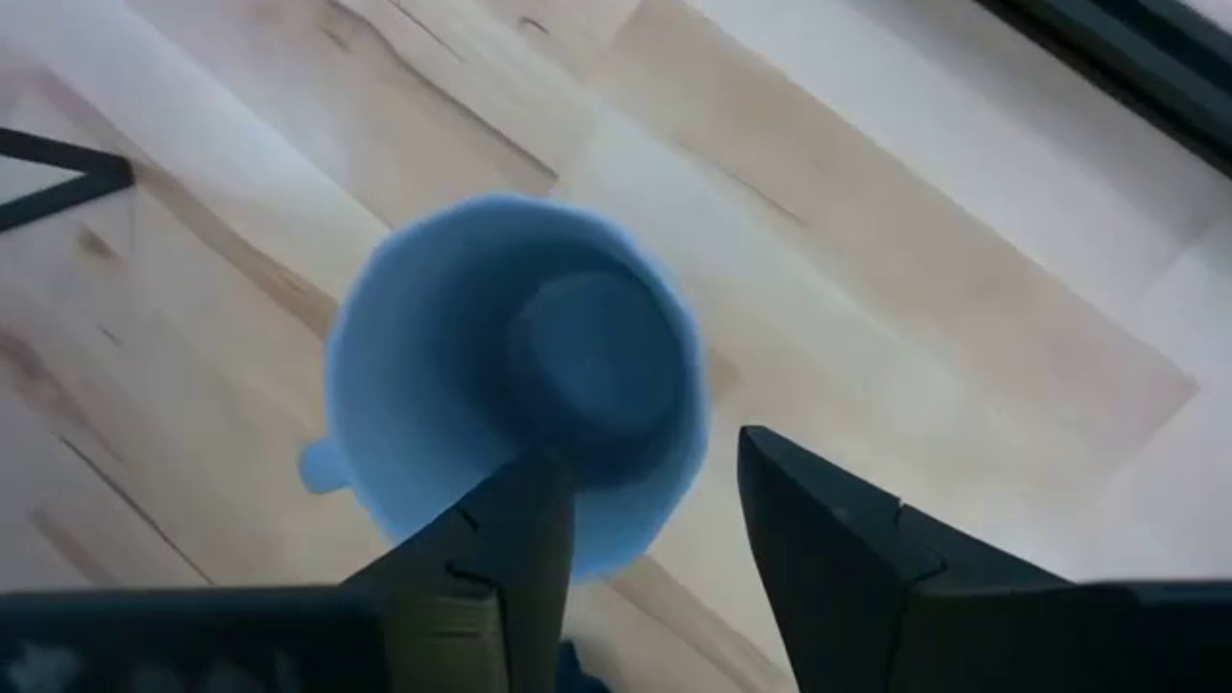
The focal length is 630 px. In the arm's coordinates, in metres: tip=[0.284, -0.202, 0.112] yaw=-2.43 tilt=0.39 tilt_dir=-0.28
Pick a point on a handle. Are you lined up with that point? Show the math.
Handle: at (322, 478)
Going straight down, the gripper lands at: (717, 386)
Error right in the image ≈ -0.158 m
Error up in the image ≈ -0.039 m
Image right, in the arm's axes = (cos(yaw), sin(yaw)) = (cos(-2.43), sin(-2.43)) = (-0.757, -0.653)
Image up, in the arm's axes = (-sin(yaw), cos(yaw)) = (0.653, -0.757)
Move = error right × image right + error up × image up = -0.158 × (-0.757, -0.653) + (-0.039) × (0.653, -0.757) = (0.094, 0.133) m
Target = tip + move = (0.284, -0.202) + (0.094, 0.133) = (0.378, -0.069) m
Distance to move = √(0.094² + 0.133²) = 0.163 m
Lined up (within 0.02 m)? 0.163 ≥ 0.02, so no
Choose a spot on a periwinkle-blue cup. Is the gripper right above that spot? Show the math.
Periwinkle-blue cup: at (514, 345)
Going straight down, the gripper lands at: (717, 386)
Error right in the image ≈ -0.069 m
Error up in the image ≈ 0.015 m
Image right, in the arm's axes = (cos(yaw), sin(yaw)) = (cos(-2.43), sin(-2.43)) = (-0.757, -0.653)
Image up, in the arm's axes = (-sin(yaw), cos(yaw)) = (0.653, -0.757)
Move = error right × image right + error up × image up = -0.069 × (-0.757, -0.653) + 0.015 × (0.653, -0.757) = (0.062, 0.034) m
Target = tip + move = (0.284, -0.202) + (0.062, 0.034) = (0.346, -0.168) m
Distance to move = √(0.062² + 0.034²) = 0.071 m
Lined up (within 0.02 m)? 0.071 ≥ 0.02, so no
